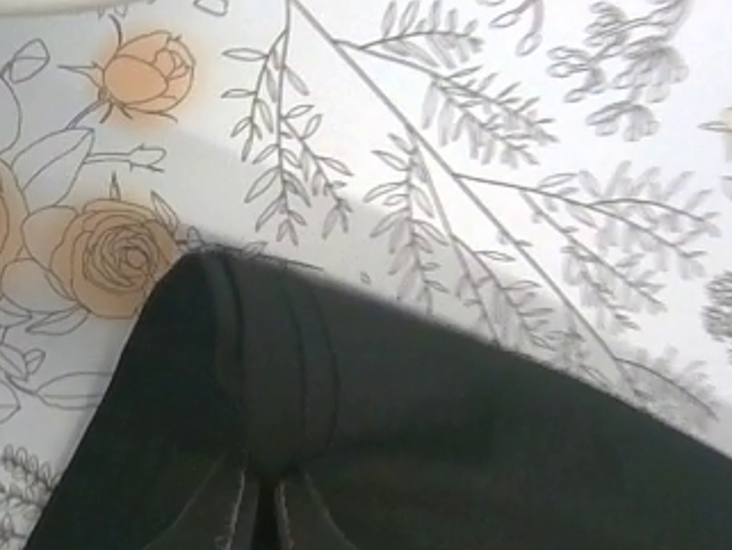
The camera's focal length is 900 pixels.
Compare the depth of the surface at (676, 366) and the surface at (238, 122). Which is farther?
I'd go with the surface at (676, 366).

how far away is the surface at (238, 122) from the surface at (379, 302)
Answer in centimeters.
Best guess: 5.1cm.

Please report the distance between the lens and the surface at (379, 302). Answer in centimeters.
Close to 20.8cm.

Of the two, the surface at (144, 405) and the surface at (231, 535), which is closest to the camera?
It looks like the surface at (231, 535) is nearer.

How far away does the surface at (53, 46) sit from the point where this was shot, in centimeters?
Looks like 18.5cm.

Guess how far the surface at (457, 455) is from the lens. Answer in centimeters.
Somewhere near 19.8cm.

